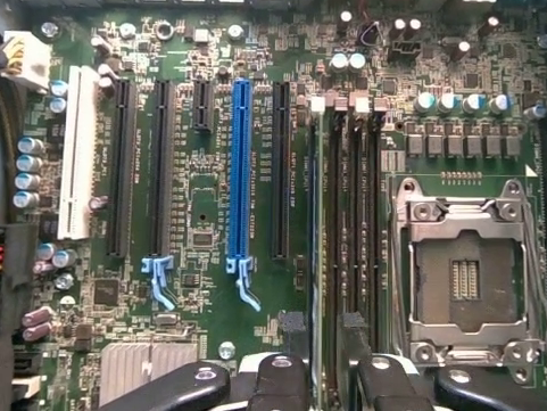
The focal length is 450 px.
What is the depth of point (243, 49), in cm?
24.4
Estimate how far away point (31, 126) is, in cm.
23.5
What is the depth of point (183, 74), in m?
0.241
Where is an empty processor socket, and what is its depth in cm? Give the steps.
Location: (463, 269)
Endpoints: (458, 196), (474, 356)
Apparent size = sqrt((474 - 458)**2 + (356 - 196)**2) = 161 px
True size ~ 8.0 cm
Depth = focal length * true size / apparent size = 450 * 8.0 / 161 = 22.4 cm
